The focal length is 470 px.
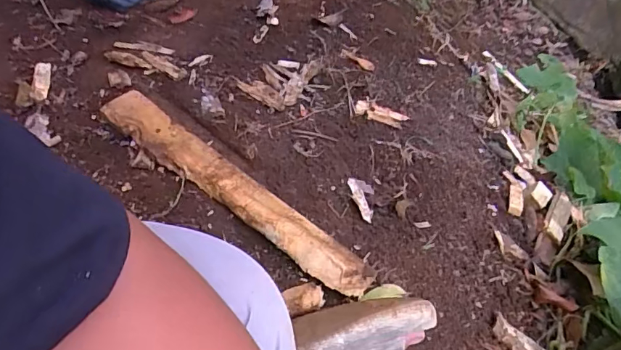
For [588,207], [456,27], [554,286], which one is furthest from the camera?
[456,27]

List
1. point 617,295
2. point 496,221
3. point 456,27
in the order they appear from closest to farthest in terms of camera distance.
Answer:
point 617,295 < point 496,221 < point 456,27

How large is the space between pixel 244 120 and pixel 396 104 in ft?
0.91

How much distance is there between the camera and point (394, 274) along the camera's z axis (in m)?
0.59

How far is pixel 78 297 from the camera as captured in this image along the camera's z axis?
23.4 centimetres

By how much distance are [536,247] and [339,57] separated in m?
0.46

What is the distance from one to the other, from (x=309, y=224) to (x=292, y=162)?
0.427 ft

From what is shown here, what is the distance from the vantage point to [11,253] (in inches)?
7.77

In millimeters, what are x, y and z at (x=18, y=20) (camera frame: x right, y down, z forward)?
(-535, -283, 864)

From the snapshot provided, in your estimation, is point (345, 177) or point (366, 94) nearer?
point (345, 177)

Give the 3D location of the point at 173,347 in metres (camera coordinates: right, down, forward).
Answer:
(-0.072, 0.090, 0.246)

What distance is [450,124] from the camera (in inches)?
35.84

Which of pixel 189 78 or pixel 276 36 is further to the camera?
pixel 276 36

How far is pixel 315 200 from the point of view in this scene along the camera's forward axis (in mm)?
639

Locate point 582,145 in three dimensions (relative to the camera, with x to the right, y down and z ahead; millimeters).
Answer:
(610, -66, 1045)

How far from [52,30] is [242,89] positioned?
1.276ft

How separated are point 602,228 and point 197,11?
2.603 ft

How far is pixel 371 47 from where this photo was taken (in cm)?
90.4

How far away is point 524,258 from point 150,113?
593 millimetres

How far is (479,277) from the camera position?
2.076ft

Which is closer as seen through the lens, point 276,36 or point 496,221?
point 496,221

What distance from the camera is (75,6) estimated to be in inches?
36.13

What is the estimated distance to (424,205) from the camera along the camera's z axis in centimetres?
68.6
